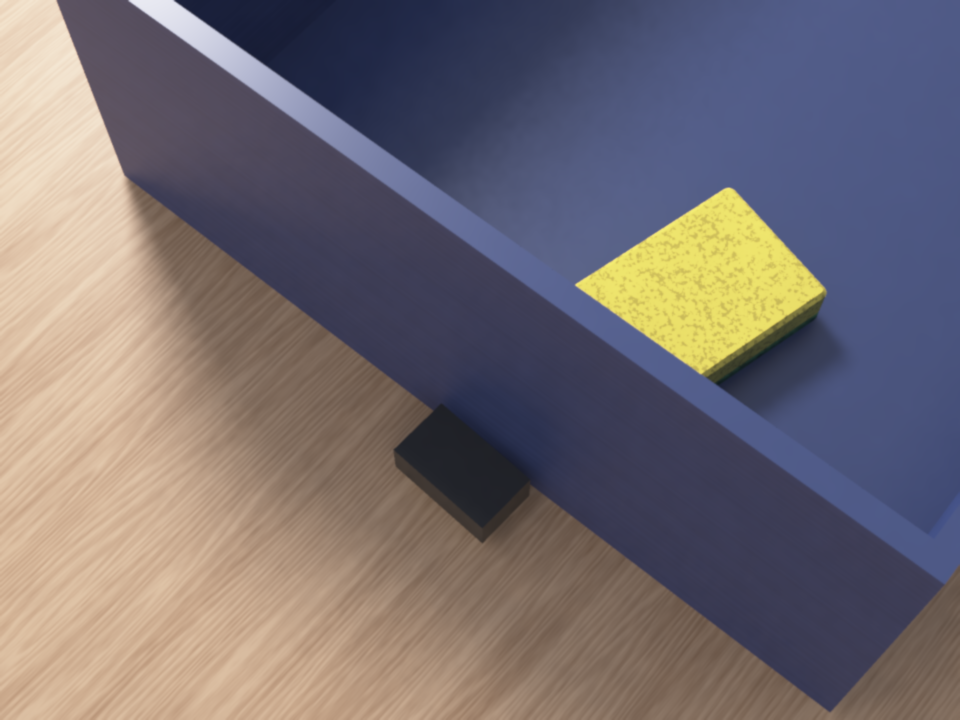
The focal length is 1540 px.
the point at (397, 338) distance from viewpoint: 635mm
distance the sponge near (711, 288) to the block near (462, 472): 136mm
Euclidean distance the point at (888, 358) to the point at (690, 293): 95mm
the point at (397, 338) to the point at (935, 616) straight line: 250mm
line length the point at (695, 512) to the point at (148, 706): 236mm
distance camera to the point at (888, 358): 681mm
the point at (695, 512)-the block near (462, 472) closer to camera: The point at (695, 512)
